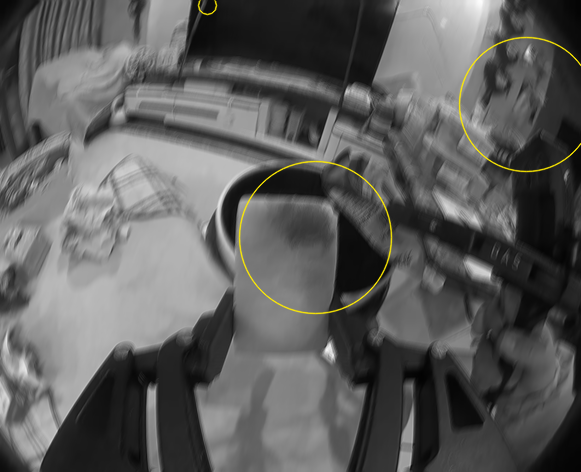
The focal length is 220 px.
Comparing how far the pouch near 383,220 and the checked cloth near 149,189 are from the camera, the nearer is the pouch.
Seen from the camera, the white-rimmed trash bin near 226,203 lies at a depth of 225 millimetres.
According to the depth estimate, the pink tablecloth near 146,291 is 171 millimetres from the camera.
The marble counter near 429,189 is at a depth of 473 millimetres.
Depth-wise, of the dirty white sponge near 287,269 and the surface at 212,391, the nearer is the dirty white sponge near 287,269.
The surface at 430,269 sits 161 millimetres from the camera.
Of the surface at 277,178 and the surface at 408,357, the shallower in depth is the surface at 408,357.
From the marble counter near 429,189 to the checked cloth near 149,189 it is 598 millimetres.
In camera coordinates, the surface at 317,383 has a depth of 151 millimetres.
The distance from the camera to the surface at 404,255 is 158 millimetres.
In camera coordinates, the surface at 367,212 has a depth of 169 millimetres.
